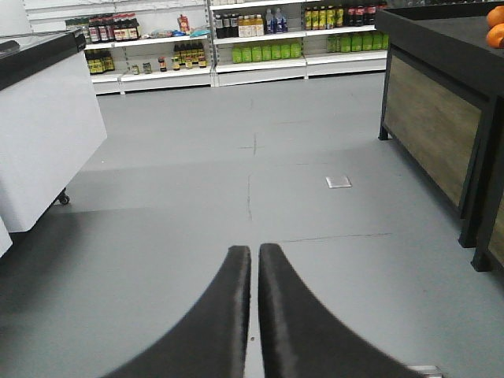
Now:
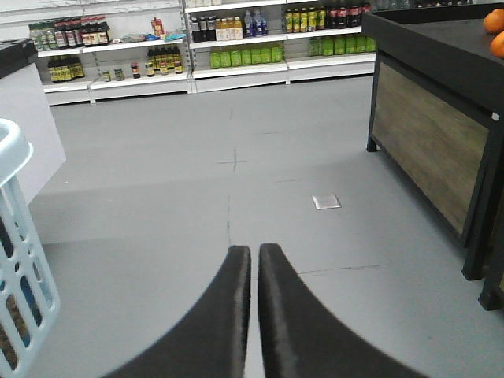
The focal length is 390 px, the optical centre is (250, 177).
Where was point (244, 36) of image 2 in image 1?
[265, 33]
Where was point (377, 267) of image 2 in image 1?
[382, 236]
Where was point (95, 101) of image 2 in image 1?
[125, 92]
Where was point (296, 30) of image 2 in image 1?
[315, 27]
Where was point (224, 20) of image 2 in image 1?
[246, 18]
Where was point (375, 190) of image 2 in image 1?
[384, 173]
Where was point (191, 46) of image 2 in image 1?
[215, 41]
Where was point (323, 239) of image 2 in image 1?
[334, 213]
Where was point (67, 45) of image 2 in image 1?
[100, 39]
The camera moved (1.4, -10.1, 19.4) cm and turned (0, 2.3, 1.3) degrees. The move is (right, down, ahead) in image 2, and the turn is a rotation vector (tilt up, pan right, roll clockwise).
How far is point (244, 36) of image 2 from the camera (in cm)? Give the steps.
Same point in image 1: (265, 33)
Lens distortion: small
Without the rotation = (265, 33) rotated by (0, -2.3, -1.3) degrees = (246, 33)
Parallax in y = 33 − 36 = -3 px, too small to triangulate
Depth ≈ 369.1 cm
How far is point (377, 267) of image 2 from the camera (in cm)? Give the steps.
Same point in image 1: (382, 236)
Lens distortion: small
Without the rotation = (382, 236) rotated by (0, -2.3, -1.3) degrees = (366, 232)
Parallax in y = 232 − 267 = -35 px
Pixels from centre = 232 − 177 = 55 px
Depth = (focal length × move down − pixels from centre × move ahead) / parallax = (390 × (-10.1) − 55 × 19.4) / (-35) = (-3939 − 1067) / (-35) = -5006 / (-35) = 143.0 cm
